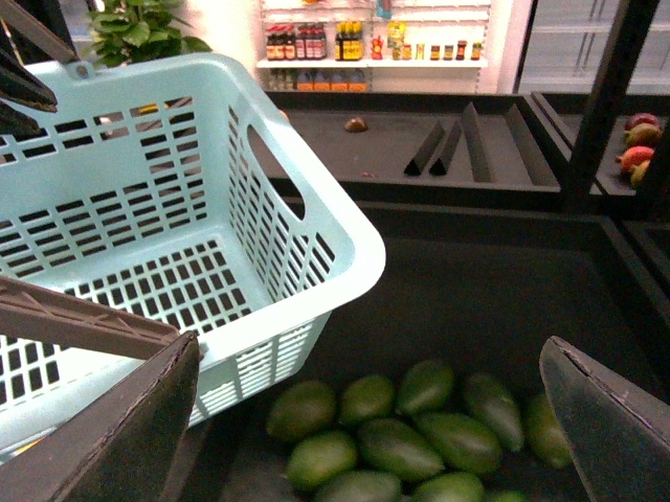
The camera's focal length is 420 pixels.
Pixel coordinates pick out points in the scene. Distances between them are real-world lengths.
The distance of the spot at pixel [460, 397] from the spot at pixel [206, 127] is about 43.2 centimetres.
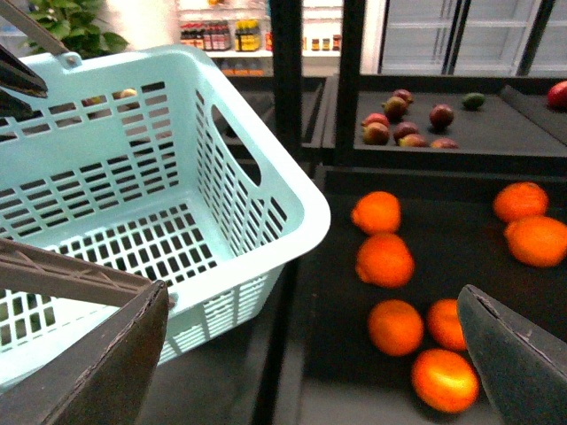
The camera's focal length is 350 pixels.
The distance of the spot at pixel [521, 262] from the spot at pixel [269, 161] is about 60.6 centimetres.
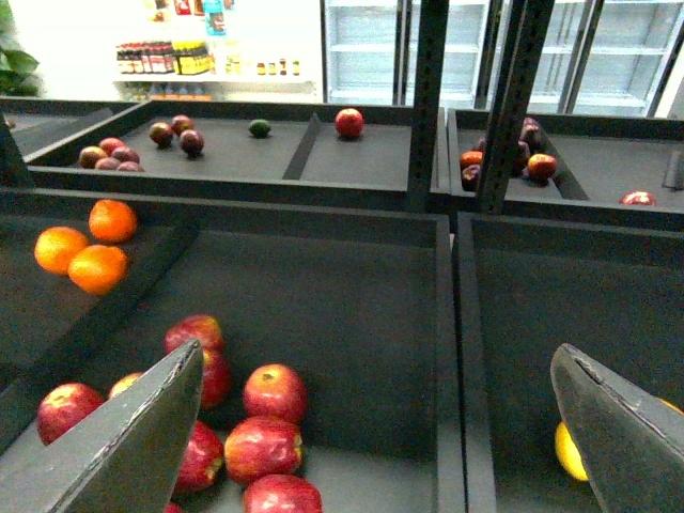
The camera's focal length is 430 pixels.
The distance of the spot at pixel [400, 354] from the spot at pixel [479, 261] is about 32.7 centimetres.
